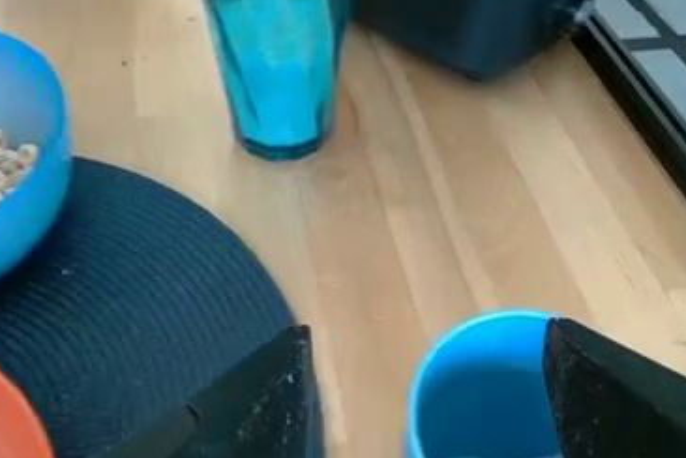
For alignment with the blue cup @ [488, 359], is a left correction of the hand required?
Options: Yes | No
No

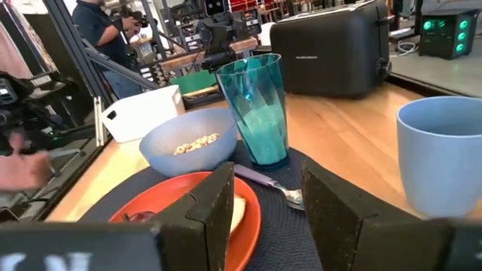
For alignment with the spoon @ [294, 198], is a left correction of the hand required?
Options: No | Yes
No

